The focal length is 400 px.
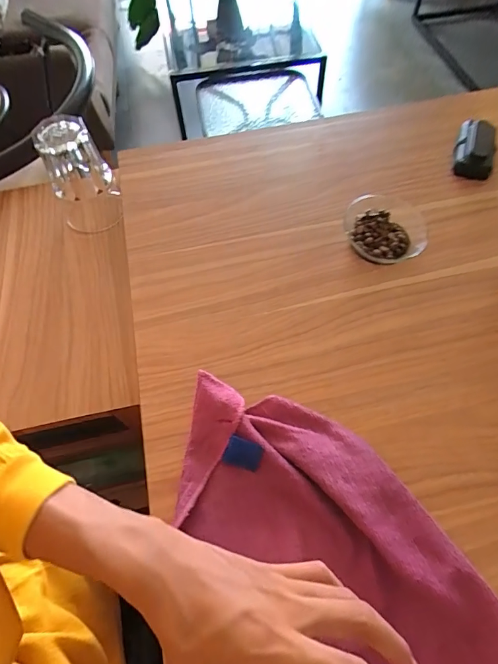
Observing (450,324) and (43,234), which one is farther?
(43,234)

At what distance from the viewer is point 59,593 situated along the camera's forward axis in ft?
1.222

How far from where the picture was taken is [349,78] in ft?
7.004

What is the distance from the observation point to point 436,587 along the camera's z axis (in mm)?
317

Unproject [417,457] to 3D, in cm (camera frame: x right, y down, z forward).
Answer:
(16.2, 12.0, 38.4)

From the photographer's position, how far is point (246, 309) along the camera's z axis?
0.472 meters

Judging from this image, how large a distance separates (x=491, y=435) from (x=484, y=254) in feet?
0.737

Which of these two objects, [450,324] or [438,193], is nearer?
[450,324]

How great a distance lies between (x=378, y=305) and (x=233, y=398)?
0.203 m

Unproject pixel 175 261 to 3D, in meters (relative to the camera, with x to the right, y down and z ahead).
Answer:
(-0.093, -0.089, 0.507)

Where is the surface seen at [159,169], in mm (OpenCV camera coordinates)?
(-133, -243, 596)

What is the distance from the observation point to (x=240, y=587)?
24.6 centimetres

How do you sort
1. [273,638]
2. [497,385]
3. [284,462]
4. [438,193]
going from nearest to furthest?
[273,638], [284,462], [497,385], [438,193]

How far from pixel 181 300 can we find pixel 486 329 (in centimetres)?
34.7

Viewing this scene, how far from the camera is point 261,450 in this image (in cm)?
38.1

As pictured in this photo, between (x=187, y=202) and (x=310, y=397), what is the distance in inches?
12.88

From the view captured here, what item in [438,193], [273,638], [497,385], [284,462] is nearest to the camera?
[273,638]

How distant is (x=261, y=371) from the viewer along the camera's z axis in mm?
432

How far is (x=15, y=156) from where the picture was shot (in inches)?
24.72

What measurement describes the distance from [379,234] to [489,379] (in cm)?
20.9

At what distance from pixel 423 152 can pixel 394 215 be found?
0.147 metres

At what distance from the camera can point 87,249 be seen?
585 millimetres
